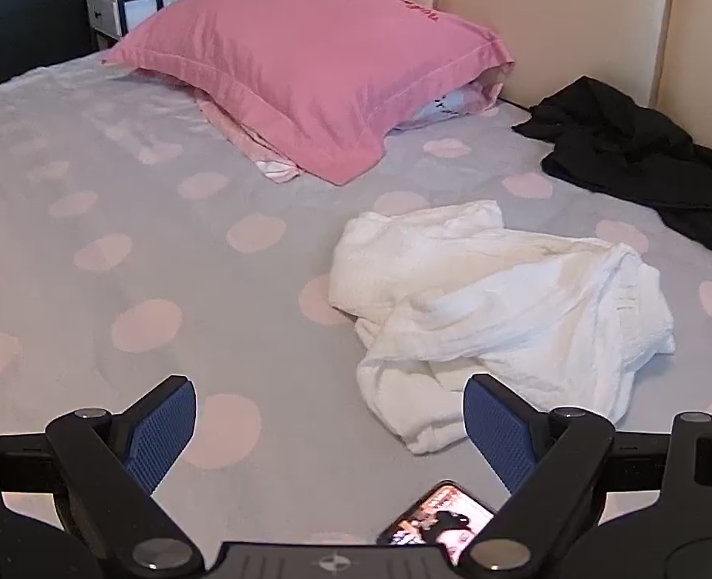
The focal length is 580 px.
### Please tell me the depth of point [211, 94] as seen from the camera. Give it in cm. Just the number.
96.8

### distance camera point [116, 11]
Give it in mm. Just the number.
1573

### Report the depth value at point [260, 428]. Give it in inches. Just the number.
17.3

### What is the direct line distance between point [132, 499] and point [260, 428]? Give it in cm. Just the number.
37.5

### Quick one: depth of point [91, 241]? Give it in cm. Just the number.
65.8

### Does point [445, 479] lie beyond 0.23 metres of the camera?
yes

